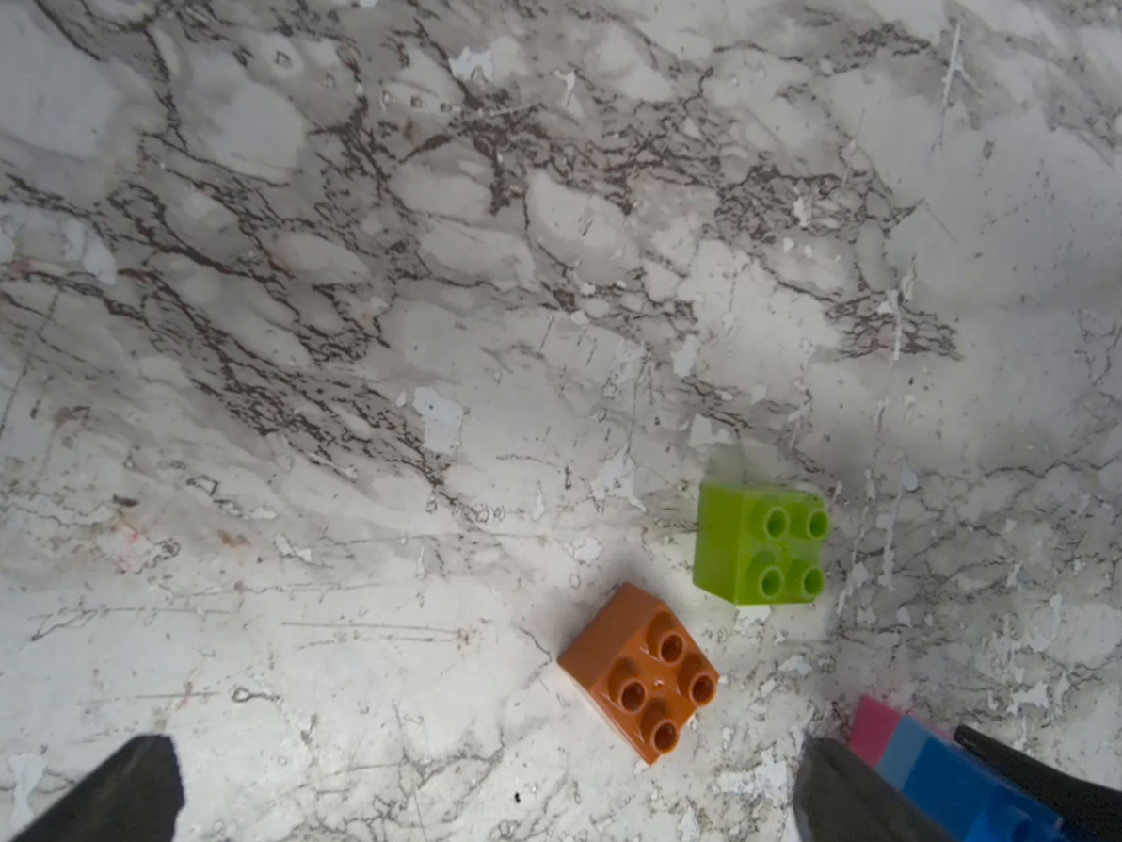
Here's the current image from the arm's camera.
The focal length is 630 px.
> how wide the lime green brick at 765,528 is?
3.7 centimeters
